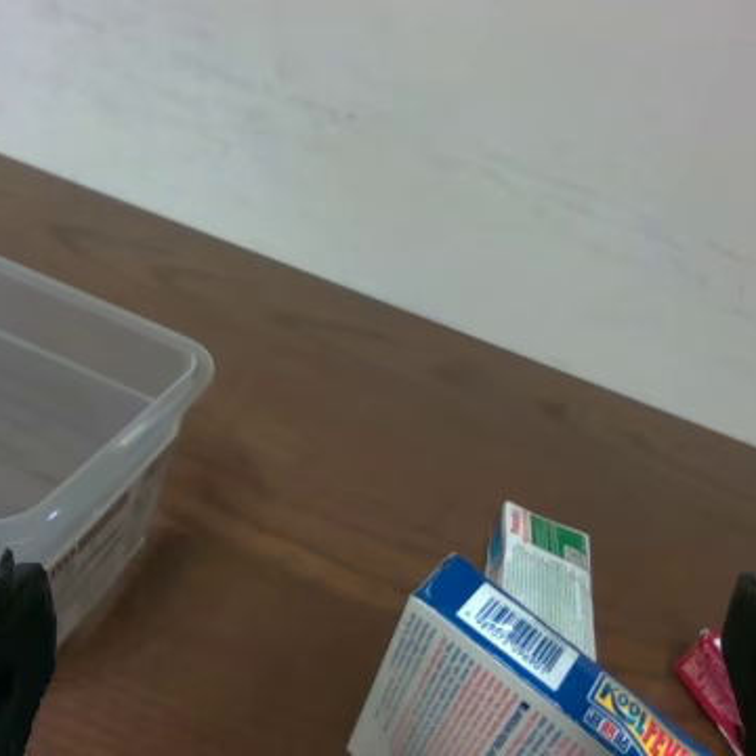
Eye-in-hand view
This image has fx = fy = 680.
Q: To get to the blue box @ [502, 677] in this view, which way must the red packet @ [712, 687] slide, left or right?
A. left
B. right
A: A
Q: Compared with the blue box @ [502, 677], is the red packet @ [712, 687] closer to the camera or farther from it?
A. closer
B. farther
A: B
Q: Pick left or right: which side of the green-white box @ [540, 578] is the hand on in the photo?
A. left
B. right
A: A
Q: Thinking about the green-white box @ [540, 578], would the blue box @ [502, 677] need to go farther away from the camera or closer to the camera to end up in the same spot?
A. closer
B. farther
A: B
